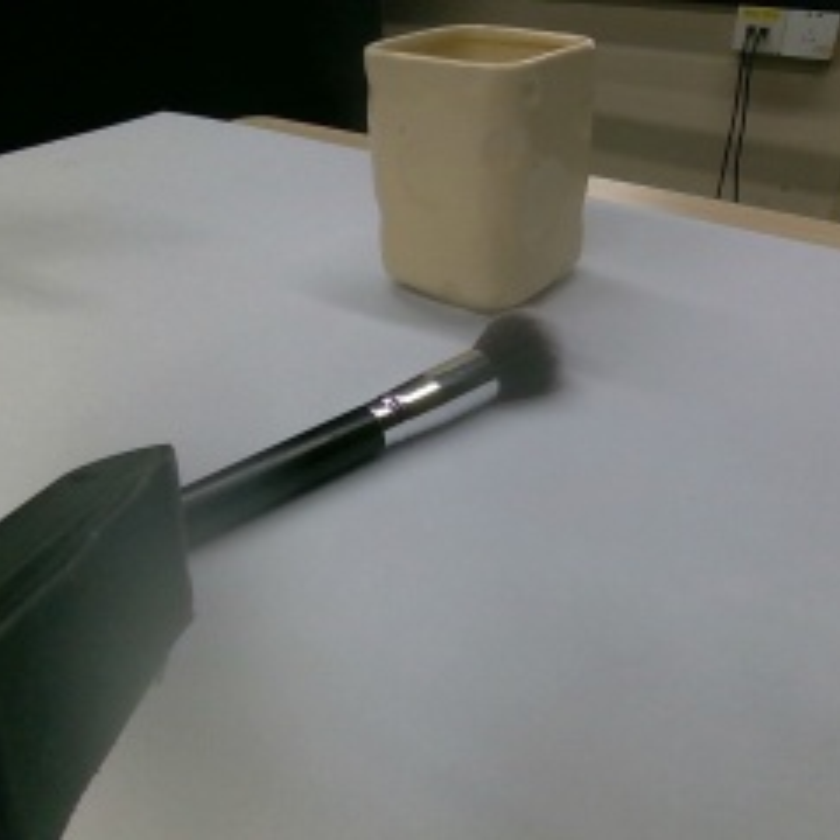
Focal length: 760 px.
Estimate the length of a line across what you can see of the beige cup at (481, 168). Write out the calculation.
Physical size ~ 9.4 cm
Edge pixels: (376, 168), (586, 168)
Apparent size = 586 - 376 = 210 px
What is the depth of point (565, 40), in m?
0.336
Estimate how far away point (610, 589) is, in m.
0.215
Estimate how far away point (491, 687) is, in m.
0.190
